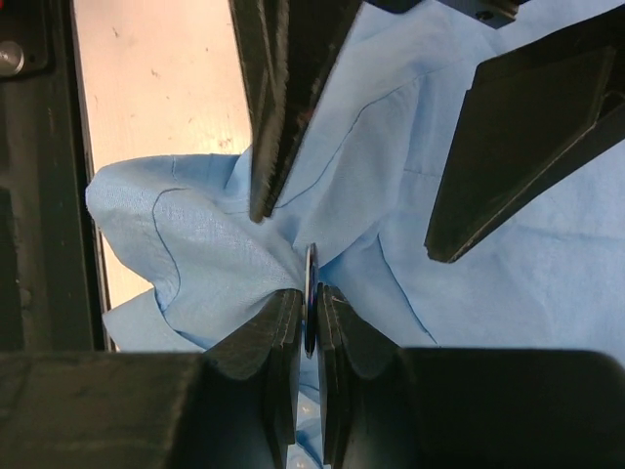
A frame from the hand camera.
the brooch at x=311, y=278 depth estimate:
0.13 m
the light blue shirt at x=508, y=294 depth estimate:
0.25 m
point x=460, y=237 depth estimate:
0.13 m
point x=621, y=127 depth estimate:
0.10 m
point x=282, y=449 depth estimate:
0.06 m
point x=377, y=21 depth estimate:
0.24 m
